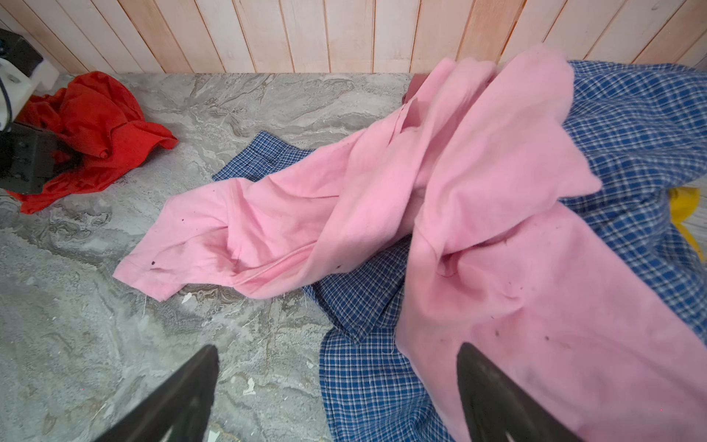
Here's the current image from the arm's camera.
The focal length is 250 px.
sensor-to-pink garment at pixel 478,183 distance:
5.3 inches
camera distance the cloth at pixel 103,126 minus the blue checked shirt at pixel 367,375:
6.4 inches
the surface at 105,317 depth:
11.1 inches
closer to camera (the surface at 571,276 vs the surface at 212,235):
The surface at 571,276
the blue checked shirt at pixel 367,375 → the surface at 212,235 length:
8.3 inches
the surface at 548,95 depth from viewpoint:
7.0 inches
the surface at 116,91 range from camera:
15.7 inches
